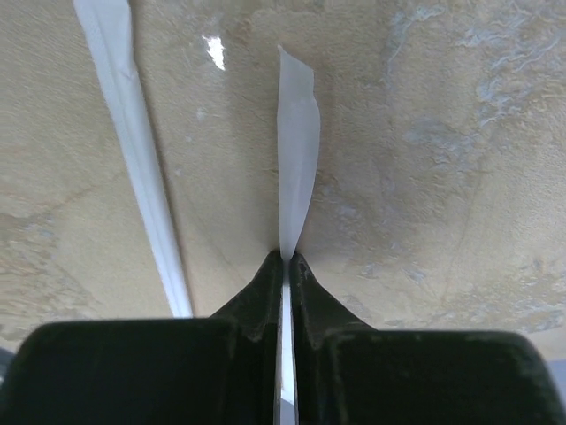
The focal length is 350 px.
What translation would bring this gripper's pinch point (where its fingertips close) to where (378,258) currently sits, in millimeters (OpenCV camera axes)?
(40, -1, 1)

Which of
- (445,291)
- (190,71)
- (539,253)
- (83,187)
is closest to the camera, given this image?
(190,71)

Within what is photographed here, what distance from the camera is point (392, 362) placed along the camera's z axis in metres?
0.031

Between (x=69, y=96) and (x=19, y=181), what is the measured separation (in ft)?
0.149

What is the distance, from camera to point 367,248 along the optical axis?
14.5 centimetres

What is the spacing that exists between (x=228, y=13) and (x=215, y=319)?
0.076m

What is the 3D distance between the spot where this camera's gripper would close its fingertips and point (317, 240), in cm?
1.7

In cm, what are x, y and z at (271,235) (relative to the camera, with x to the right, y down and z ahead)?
(-0.8, 0.7, 14.0)

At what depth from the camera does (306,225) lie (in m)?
0.135

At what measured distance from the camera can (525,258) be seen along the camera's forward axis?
5.87 inches

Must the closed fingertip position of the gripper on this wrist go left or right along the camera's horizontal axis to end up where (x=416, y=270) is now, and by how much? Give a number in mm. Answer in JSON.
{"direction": "right", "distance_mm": 59}

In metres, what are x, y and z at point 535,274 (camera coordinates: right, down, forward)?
(0.113, 0.026, 0.158)

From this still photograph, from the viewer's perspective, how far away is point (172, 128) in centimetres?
10.5

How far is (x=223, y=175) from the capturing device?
0.386 feet

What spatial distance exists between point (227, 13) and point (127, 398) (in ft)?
0.271

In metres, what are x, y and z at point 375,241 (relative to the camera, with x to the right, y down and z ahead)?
(0.035, 0.009, 0.142)

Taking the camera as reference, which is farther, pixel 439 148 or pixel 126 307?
pixel 126 307

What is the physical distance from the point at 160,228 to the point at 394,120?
3.74 inches

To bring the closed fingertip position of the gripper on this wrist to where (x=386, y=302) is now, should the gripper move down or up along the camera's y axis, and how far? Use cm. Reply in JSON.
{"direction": "down", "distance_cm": 2.5}

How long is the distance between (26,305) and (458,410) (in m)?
0.221

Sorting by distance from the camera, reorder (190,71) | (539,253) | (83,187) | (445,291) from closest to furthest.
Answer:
(190,71) < (83,187) < (539,253) < (445,291)

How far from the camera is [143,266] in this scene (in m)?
0.156

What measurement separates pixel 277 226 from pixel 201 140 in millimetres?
45

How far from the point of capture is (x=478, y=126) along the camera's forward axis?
0.103 metres

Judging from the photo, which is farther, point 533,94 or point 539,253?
point 539,253

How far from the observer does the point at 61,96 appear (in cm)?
9.8

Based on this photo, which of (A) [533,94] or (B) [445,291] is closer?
(A) [533,94]
